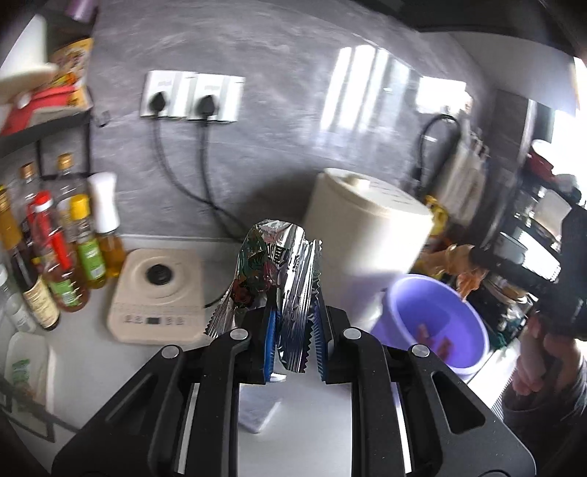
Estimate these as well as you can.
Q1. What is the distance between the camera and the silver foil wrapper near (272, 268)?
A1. 0.126 metres

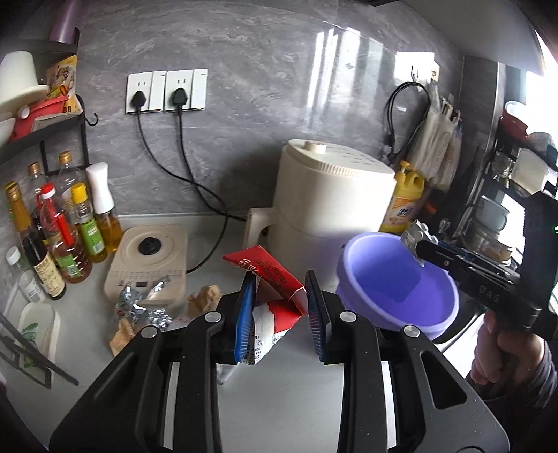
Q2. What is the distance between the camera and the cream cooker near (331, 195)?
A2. 0.310 metres

